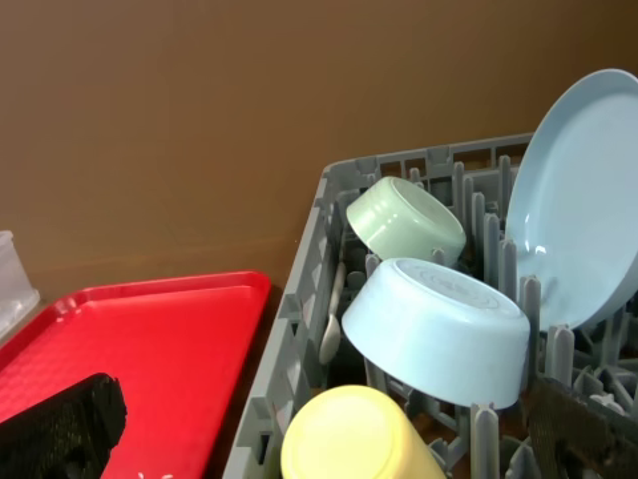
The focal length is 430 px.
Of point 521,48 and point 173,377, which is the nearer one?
point 173,377

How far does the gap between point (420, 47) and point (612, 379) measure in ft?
1.330

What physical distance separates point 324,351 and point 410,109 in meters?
0.352

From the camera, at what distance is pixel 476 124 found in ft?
1.809

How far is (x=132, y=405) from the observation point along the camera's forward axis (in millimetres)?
375

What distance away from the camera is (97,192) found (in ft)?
2.109

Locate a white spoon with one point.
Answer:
(334,330)

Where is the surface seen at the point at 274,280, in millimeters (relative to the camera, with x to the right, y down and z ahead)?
(-54, 49, 528)

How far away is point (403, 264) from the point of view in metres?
0.274

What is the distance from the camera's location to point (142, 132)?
1.952ft

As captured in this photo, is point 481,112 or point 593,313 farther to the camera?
point 481,112

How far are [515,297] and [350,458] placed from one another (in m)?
0.228

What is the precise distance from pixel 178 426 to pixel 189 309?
175 mm

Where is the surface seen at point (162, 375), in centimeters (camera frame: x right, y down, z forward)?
(-14.5, 12.7, 40.2)

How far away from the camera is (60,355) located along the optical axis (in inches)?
18.38

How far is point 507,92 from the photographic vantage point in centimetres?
53.1

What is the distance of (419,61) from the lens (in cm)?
52.4
